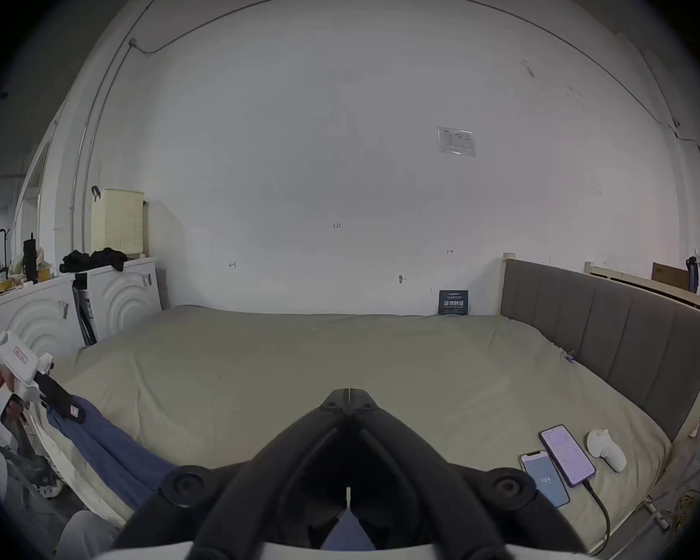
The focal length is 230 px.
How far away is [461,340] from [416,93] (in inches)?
53.23

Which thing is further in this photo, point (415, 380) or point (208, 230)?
point (208, 230)

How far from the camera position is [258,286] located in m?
1.285

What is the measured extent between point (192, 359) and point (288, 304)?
0.681 m

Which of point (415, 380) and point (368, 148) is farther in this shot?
point (368, 148)

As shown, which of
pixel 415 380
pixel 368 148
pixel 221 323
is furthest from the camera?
pixel 368 148

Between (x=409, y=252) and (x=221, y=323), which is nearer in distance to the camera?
(x=221, y=323)

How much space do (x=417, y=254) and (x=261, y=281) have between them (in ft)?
2.891

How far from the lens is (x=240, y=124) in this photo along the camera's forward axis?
1.140m

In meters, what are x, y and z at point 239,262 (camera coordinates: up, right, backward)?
(0.106, -0.652, -1.274)

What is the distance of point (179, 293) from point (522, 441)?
1.885m

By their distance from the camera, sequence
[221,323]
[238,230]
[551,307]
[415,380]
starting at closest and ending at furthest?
1. [415,380]
2. [551,307]
3. [221,323]
4. [238,230]

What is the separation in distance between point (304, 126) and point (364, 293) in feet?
3.347

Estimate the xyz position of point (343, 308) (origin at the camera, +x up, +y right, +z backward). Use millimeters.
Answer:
(-157, -35, -1266)

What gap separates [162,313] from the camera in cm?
110.4

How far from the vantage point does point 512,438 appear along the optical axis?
0.326m

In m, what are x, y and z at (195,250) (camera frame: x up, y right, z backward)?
(0.200, -0.999, -1.285)

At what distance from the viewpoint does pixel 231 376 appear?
576 mm

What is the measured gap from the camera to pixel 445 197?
113.5cm

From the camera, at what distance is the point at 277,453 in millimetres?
57

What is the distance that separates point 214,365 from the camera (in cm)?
62.6

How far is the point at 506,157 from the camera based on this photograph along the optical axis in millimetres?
1057

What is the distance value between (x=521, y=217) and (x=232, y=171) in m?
1.756
